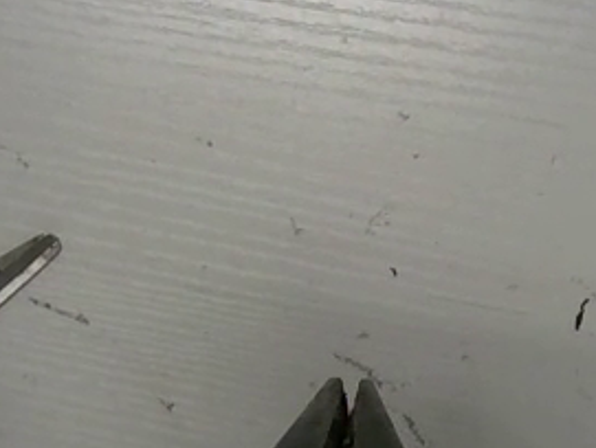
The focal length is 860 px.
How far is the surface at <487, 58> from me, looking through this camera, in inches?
8.6

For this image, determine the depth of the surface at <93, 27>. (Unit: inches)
8.8

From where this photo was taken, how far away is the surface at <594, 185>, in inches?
8.6

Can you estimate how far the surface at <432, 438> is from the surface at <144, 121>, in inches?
4.4

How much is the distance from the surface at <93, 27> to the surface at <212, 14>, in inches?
1.2

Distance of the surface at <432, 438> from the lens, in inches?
8.9

